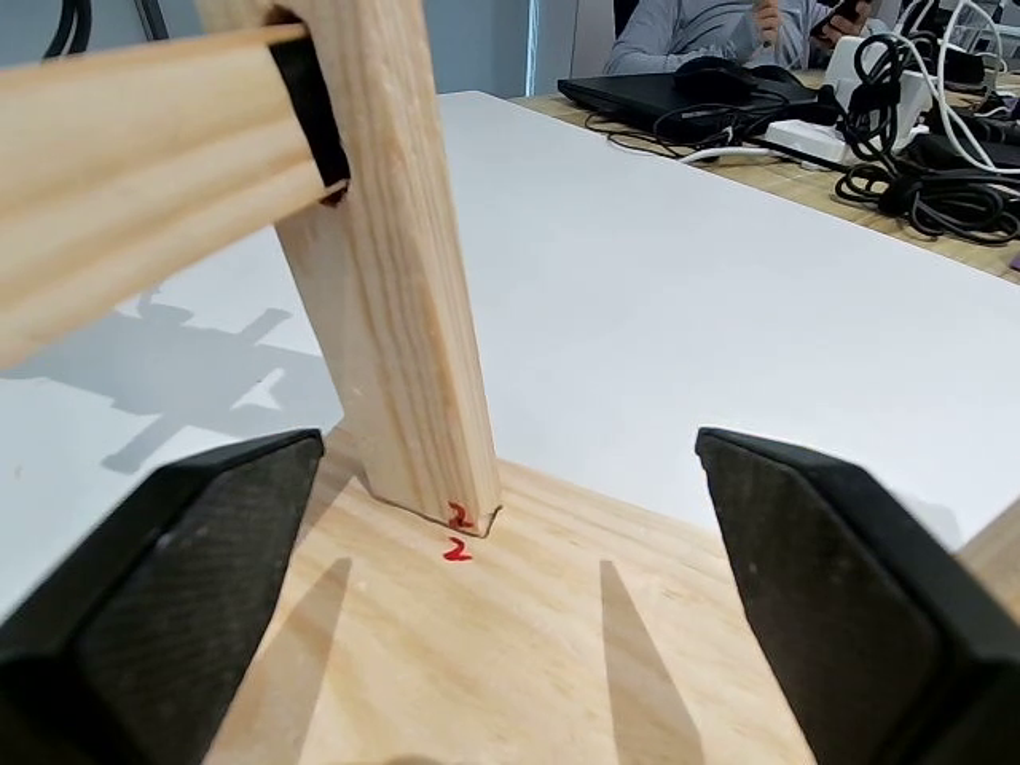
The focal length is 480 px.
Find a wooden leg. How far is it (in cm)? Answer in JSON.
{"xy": [376, 266], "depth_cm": 10.8}
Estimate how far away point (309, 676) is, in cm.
11.7
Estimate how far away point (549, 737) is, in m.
0.108
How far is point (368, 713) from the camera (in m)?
0.112
